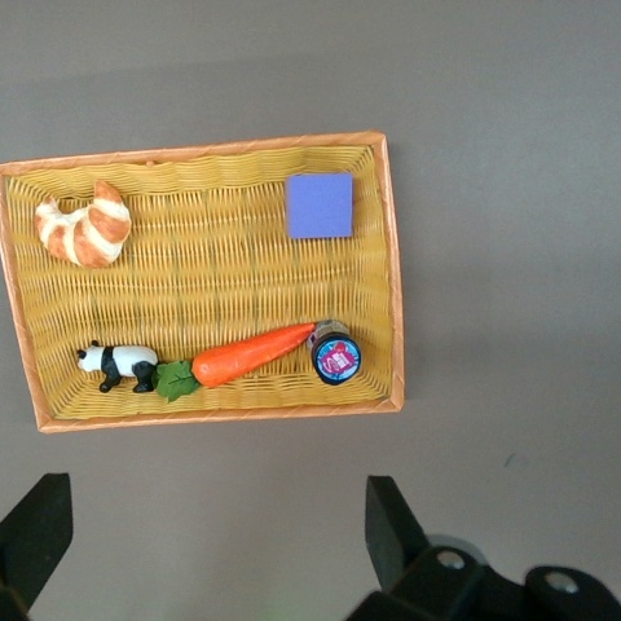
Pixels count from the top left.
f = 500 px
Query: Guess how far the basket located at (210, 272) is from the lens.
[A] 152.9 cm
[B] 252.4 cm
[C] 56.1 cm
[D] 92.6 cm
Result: C
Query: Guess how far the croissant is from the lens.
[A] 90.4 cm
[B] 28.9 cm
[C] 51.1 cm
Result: C
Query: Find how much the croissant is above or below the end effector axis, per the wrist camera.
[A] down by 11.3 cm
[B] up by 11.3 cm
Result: B
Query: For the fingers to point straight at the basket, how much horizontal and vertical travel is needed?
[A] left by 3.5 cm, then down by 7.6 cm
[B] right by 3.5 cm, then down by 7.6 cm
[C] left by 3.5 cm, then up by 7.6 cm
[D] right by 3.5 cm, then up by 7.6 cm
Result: C
